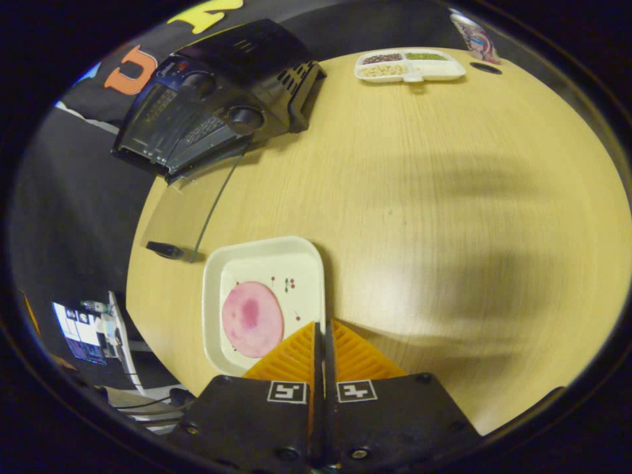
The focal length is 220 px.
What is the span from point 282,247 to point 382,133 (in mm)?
157

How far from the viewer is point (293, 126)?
0.22 metres

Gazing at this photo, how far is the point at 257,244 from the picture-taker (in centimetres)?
18.8

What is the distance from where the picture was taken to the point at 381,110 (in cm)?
18.7

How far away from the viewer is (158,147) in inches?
12.76

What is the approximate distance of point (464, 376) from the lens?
0.292ft

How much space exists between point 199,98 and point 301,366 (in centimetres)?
26.6

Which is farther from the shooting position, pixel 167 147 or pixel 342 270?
pixel 167 147

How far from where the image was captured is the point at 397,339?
12.6 centimetres

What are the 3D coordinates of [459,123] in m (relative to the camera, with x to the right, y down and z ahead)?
(0.136, -0.125, 0.140)

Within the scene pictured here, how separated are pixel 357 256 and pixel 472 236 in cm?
8.9

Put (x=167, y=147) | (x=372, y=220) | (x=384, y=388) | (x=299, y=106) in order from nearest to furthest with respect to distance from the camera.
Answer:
1. (x=384, y=388)
2. (x=372, y=220)
3. (x=299, y=106)
4. (x=167, y=147)

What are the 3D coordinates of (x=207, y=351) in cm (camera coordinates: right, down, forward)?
(-12.0, 14.0, 17.7)

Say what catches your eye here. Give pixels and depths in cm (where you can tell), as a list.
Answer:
- black oven (213, 112): 17.3 cm
- bottle (476, 41)
- round table (424, 198): 14.5 cm
- small divided dish (411, 66)
- white tray (299, 253): 18.0 cm

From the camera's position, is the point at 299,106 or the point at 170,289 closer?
the point at 299,106

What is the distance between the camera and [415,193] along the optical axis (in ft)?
0.49

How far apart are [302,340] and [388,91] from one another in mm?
302

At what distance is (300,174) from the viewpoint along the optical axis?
0.21 metres
